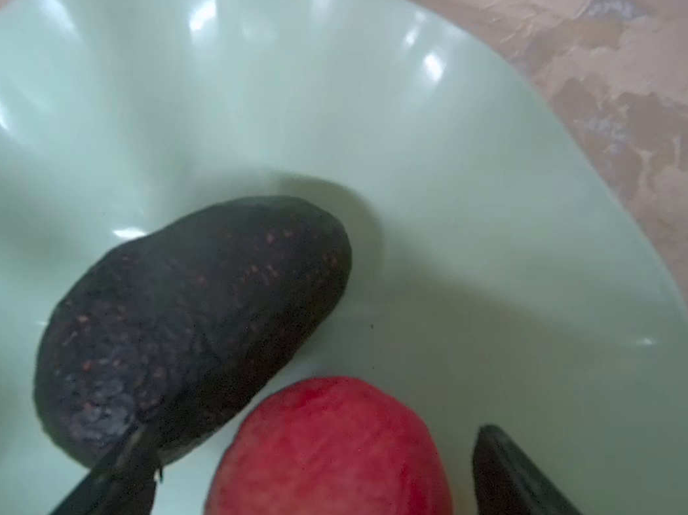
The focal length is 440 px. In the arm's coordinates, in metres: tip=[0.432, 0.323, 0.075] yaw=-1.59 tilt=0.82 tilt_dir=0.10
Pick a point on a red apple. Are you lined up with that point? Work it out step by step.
Red apple: pixel (328, 510)
Spot straight below the gripper: (311, 455)
Error right in the picture ≈ 0.003 m
Error up in the picture ≈ -0.009 m
Picture right, in the arm's axes = (cos(yaw), sin(yaw)) = (cos(-1.59), sin(-1.59)) = (-0.019, -1.000)
Picture up, in the arm's axes = (-sin(yaw), cos(yaw)) = (1.000, -0.019)
Move = error right · picture right + error up · picture up = 0.003 · (-0.019, -1.000) + (-0.009) · (1.000, -0.019) = (-0.009, -0.003) m
Goal = tip + move = (0.432, 0.323) + (-0.009, -0.003) = (0.423, 0.320) m
Distance to move = √((-0.009)² + (-0.003)²) = 0.009 m
Lined up (within 0.02 m)? 0.009 < 0.02, so yes
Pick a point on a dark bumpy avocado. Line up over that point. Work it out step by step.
Dark bumpy avocado: pixel (192, 311)
Spot straight below the gripper: (311, 455)
Error right in the picture ≈ -0.031 m
Error up in the picture ≈ 0.030 m
Picture right, in the arm's axes = (cos(yaw), sin(yaw)) = (cos(-1.59), sin(-1.59)) = (-0.019, -1.000)
Picture up, in the arm's axes = (-sin(yaw), cos(yaw)) = (1.000, -0.019)
Move = error right · picture right + error up · picture up = -0.031 · (-0.019, -1.000) + 0.030 · (1.000, -0.019) = (0.031, 0.030) m
Goal = tip + move = (0.432, 0.323) + (0.031, 0.030) = (0.463, 0.353) m
Distance to move = √(0.031² + 0.030²) = 0.043 m
Lined up before moving (within 0.02 m)? 0.043 ≥ 0.02, so no
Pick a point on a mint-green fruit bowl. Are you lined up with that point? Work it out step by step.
Mint-green fruit bowl: pixel (149, 93)
Spot straight below the gripper: (311, 455)
Error right in the picture ≈ -0.053 m
Error up in the picture ≈ 0.095 m
Picture right, in the arm's axes = (cos(yaw), sin(yaw)) = (cos(-1.59), sin(-1.59)) = (-0.019, -1.000)
Picture up, in the arm's axes = (-sin(yaw), cos(yaw)) = (1.000, -0.019)
Move = error right · picture right + error up · picture up = -0.053 · (-0.019, -1.000) + 0.095 · (1.000, -0.019) = (0.096, 0.051) m
Goal = tip + move = (0.432, 0.323) + (0.096, 0.051) = (0.528, 0.374) m
Distance to move = √(0.096² + 0.051²) = 0.109 m
Lined up (within 0.02 m)? 0.109 ≥ 0.02, so no
